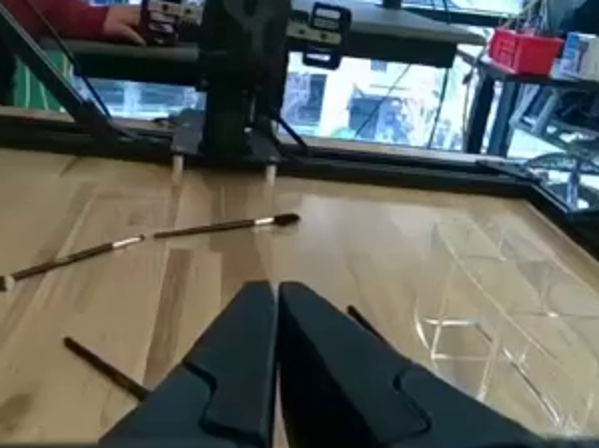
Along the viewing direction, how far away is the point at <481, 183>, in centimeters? ~79.8 cm
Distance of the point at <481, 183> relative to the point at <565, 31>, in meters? ~2.185 m
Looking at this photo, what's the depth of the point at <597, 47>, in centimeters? ~228.6 cm
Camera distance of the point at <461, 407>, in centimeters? ~6.9 cm
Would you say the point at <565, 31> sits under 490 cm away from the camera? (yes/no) yes
